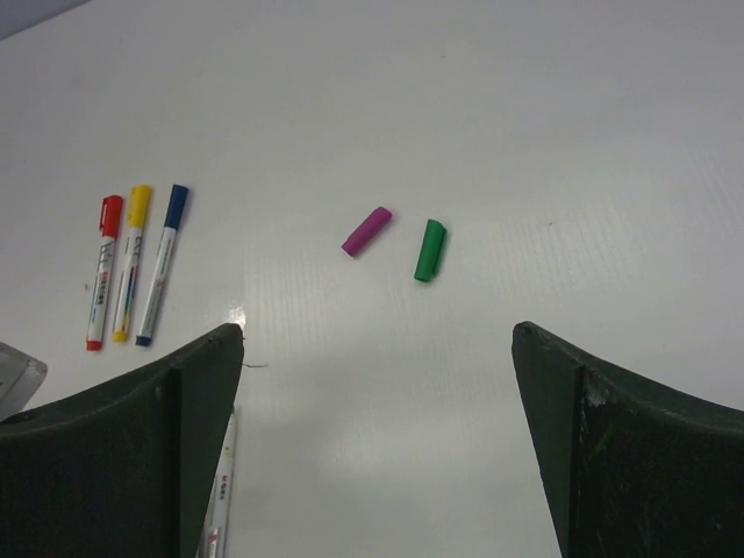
Q1. State which side of the image the yellow cap near 141,192 should be moved toward to align with the gripper.
[A] left [B] right
A1. [B] right

Q2. Which lies at a smaller distance from the gripper's fingertips, the red cap near 112,206 or the blue cap near 179,192?
[A] the red cap [B] the blue cap
A2. [B] the blue cap

Q3. i want the magenta cap near 370,227 where the blue cap near 179,192 is. how far left/right, up/down and forward/back in camera terms?
[A] right: 16.4 cm; down: 3.8 cm; forward: 6.5 cm [B] left: 16.4 cm; up: 3.8 cm; forward: 6.5 cm [C] right: 16.4 cm; up: 3.8 cm; forward: 6.5 cm [D] left: 16.4 cm; down: 3.8 cm; forward: 6.5 cm
A3. [B] left: 16.4 cm; up: 3.8 cm; forward: 6.5 cm

Q4. Is the green cap near 435,237 found to the left or right of the blue cap near 179,192 in this wrist-cam image?
[A] left [B] right
A4. [B] right

Q5. moving the gripper 30 cm forward: do the fingertips end up past the green cap near 435,237?
[A] No [B] Yes
A5. [B] Yes

